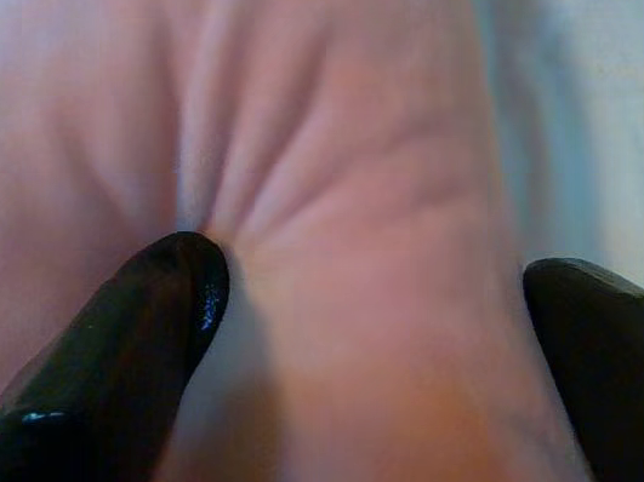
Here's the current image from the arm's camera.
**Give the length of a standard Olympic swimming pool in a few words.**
50 metres long

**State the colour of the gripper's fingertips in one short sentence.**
The gripper's fingertips are black.

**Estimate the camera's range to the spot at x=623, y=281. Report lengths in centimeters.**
8.2

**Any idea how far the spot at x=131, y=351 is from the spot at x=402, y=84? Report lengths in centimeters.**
6.5

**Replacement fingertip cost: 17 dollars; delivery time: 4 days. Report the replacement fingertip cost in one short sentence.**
The replacement fingertip costs 17 dollars.

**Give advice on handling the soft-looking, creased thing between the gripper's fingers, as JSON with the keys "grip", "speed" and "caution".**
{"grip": "light", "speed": "slow", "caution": "avoid pinching or pulling hard on the folds"}

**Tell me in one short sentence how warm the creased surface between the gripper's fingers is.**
I can't tell how warm it is from a photo.

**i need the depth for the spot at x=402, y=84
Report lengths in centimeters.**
9.1

